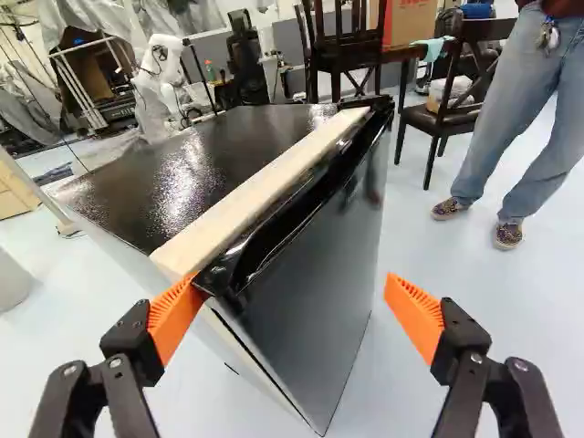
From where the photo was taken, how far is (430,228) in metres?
1.268

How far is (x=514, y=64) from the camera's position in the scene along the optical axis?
0.778 metres

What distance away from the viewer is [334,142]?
31.1 centimetres

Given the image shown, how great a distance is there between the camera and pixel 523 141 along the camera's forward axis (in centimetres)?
183.8

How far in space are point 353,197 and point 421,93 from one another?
13.913 ft

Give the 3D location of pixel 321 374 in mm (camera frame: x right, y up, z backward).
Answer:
(41, -300, -444)

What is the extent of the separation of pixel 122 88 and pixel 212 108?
3524 mm

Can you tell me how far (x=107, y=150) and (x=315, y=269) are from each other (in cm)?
447.6

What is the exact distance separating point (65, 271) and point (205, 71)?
263.9 cm

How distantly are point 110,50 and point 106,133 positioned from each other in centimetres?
172.5

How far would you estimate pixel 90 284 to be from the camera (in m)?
1.317

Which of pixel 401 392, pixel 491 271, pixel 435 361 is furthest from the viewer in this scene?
pixel 491 271

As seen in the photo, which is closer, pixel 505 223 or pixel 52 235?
pixel 505 223

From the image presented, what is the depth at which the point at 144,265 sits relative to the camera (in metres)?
0.231

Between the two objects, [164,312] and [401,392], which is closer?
[164,312]

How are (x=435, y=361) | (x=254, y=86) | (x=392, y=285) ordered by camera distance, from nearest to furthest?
(x=435, y=361)
(x=392, y=285)
(x=254, y=86)

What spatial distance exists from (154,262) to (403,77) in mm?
3391

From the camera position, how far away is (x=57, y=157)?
3945 millimetres

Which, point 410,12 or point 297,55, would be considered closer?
point 410,12

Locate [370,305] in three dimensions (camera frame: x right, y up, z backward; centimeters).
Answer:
(25.7, -28.9, -81.7)

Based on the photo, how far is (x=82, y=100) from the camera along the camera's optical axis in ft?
12.856

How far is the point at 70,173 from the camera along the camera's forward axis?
3.125 m

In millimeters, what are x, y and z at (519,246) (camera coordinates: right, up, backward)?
(1102, -94, -1080)
